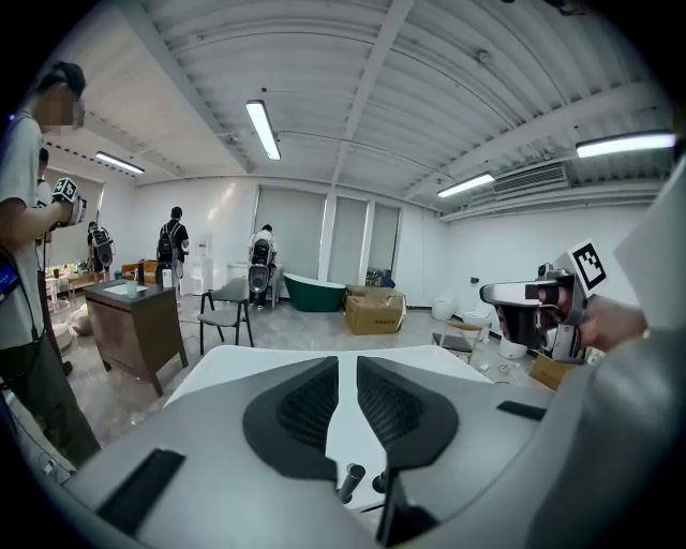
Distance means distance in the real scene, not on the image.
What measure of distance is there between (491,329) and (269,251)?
4.45 m

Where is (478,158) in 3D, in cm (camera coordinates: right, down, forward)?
(183.4, -162.2, 154.5)

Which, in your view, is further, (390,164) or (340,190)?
(340,190)

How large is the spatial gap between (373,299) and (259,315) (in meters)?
1.93

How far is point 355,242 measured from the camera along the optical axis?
3817 mm

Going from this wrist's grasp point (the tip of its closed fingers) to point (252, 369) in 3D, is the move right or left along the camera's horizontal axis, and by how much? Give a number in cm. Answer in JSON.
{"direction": "left", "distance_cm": 47.6}

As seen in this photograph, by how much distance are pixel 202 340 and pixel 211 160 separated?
137.07 inches

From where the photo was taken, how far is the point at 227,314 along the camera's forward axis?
55.74 inches

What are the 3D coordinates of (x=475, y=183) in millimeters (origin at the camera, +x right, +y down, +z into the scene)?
(2063, -1462, 1947)

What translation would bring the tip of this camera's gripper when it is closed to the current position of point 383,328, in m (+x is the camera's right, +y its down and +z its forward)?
(0.599, 0.778, 2.353)

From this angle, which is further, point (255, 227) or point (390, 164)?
point (255, 227)

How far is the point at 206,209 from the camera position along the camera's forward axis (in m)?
2.85

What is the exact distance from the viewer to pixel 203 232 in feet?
9.46

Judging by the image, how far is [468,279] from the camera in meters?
3.28

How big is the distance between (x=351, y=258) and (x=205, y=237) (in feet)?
11.21

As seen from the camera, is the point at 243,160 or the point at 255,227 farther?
the point at 255,227

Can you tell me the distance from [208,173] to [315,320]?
398.9 cm

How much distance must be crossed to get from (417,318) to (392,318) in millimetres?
1305

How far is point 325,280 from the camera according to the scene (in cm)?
371.8

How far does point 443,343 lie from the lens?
1375 mm

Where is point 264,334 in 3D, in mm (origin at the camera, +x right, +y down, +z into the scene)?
(-1087, 782, 1993)

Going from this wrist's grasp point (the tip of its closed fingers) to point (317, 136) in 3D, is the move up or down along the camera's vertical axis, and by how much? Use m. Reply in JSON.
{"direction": "up", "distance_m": 1.923}

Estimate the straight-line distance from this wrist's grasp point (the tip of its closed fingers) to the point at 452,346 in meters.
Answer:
1.70

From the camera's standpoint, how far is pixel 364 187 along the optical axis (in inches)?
133.12

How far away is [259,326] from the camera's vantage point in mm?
2165
